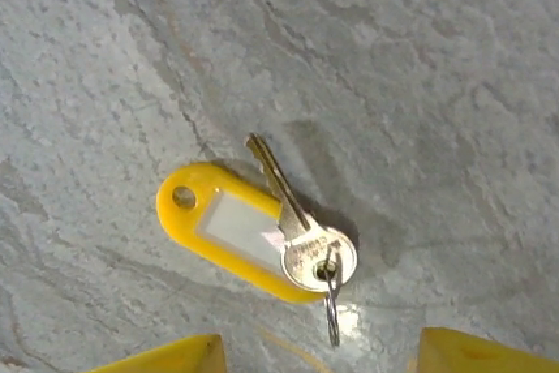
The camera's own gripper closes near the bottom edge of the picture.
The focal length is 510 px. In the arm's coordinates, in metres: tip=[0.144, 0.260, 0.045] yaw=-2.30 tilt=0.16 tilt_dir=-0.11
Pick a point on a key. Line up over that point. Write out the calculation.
Key: pixel (305, 228)
Spot straight below the gripper: (332, 273)
Offset right in the picture: about -0.006 m
Offset up in the picture: about 0.011 m
Picture right, in the arm's axes = (cos(yaw), sin(yaw)) = (cos(-2.30), sin(-2.30)) = (-0.666, -0.746)
Picture up, in the arm's axes = (-sin(yaw), cos(yaw)) = (0.746, -0.666)
Move = offset right * picture right + offset up * picture up = -0.006 * (-0.666, -0.746) + 0.011 * (0.746, -0.666) = (0.012, -0.003) m
Goal = tip + move = (0.144, 0.260) + (0.012, -0.003) = (0.156, 0.257) m
Distance to move = sqrt(0.012^2 + (-0.003)^2) = 0.012 m
Lined up before moving (within 0.02 m)? 0.012 < 0.02, so yes
